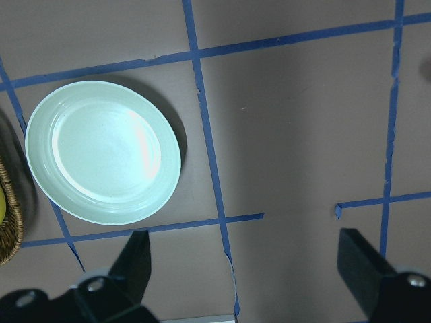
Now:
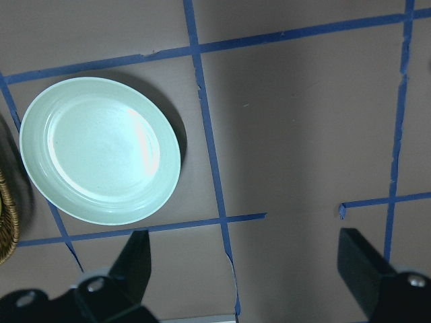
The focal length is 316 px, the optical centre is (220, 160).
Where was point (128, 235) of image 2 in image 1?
[128, 236]
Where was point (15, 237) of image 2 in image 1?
[19, 237]
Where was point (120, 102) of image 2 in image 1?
[123, 105]
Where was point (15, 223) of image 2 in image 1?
[20, 223]
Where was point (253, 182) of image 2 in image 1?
[251, 182]
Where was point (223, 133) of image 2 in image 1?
[221, 135]
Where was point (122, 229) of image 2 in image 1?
[122, 230]
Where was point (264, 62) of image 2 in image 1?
[261, 66]
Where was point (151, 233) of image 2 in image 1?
[151, 233]
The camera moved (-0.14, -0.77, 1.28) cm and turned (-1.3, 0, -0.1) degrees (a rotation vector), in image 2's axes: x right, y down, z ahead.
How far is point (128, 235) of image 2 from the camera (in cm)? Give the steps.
Same point in image 1: (128, 236)
Lens distortion: small
Corrected for the turn = (128, 236) rotated by (1.3, 0, 0.1) degrees = (128, 228)
Parallax in y = 228 - 235 = -7 px, too small to triangulate
Estimated depth ~ 46.8 cm
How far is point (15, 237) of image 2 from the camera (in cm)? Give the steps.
Same point in image 1: (19, 237)
Lens distortion: small
Corrected for the turn = (19, 237) rotated by (1.3, 0, 0.1) degrees = (20, 229)
Parallax in y = 229 - 237 = -8 px, too small to triangulate
Estimated depth ~ 42.2 cm
